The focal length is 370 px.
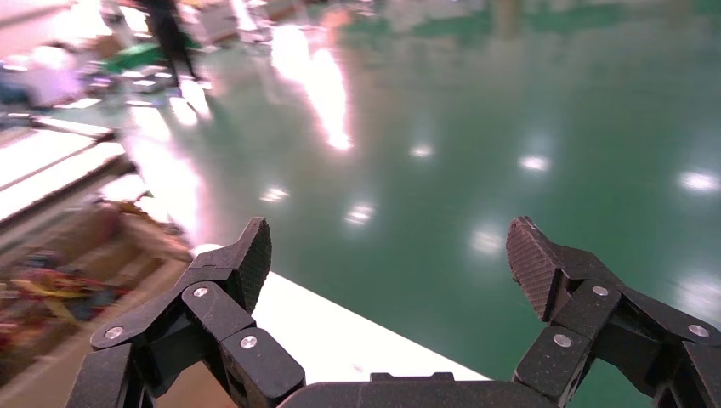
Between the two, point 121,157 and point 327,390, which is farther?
point 121,157

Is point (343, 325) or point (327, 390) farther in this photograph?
point (343, 325)

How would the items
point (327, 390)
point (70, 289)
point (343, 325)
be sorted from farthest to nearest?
point (343, 325) > point (70, 289) > point (327, 390)

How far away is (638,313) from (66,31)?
546.4cm

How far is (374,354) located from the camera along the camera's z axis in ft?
1.960

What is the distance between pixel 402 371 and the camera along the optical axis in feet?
1.890

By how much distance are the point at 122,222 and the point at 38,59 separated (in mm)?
4777

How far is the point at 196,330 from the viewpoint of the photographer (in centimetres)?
9.7

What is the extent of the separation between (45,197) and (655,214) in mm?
2256

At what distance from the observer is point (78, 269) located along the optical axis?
44.7 centimetres

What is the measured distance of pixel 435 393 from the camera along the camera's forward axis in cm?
6.4

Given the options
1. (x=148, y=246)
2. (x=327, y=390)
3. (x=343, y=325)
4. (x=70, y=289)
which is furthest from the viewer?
(x=343, y=325)

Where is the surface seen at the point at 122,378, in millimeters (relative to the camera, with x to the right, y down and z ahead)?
(-49, 35, 74)

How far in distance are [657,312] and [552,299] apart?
2.8cm

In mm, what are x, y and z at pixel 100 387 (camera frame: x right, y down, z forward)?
(-51, 35, 72)

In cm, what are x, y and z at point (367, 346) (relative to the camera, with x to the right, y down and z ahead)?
(0.8, 22.8, 61.1)

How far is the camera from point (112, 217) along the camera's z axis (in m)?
0.484

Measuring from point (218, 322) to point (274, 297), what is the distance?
685 millimetres

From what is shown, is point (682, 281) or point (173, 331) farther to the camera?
point (682, 281)

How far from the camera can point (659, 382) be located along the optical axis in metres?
0.091

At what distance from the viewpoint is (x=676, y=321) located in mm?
89

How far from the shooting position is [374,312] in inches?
59.35
